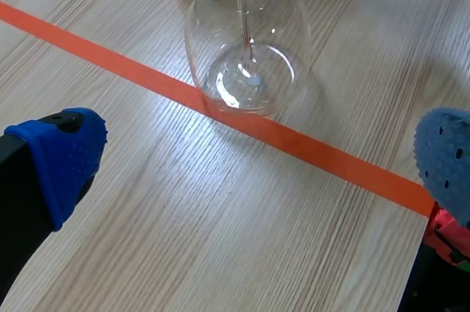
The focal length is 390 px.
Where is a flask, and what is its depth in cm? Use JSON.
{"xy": [248, 37], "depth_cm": 26.6}
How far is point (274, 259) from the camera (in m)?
0.26
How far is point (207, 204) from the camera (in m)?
0.28
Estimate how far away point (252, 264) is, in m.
0.26
